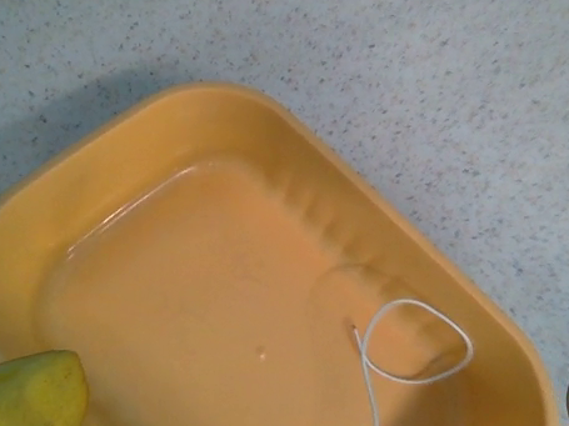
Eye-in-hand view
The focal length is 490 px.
Input: Let me know the depth of the orange tray seen at <188, 91>. (in inches) Answer in JSON.
Output: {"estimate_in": 9.3}
Input: How far from the camera would you say the spot at <185, 344> is in inches? Answer in JSON.
Output: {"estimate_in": 10.0}
Input: Guess how far the spot at <245, 119> is from the lens. (in inches) Answer in JSON.
Output: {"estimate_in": 10.0}
Input: camera distance: the spot at <502, 217> less than the spot at <347, 401>? Answer in JSON.
Output: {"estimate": false}
Input: Not the pixel distance, the real one: how far is the orange tray seen at <188, 91> from the spot at <185, 344> in inches? Answer in JSON.
Output: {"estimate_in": 5.0}
Input: How far away does the spot at <145, 204> sit from the point where this was shot in inches? Answer in JSON.
Output: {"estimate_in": 10.8}
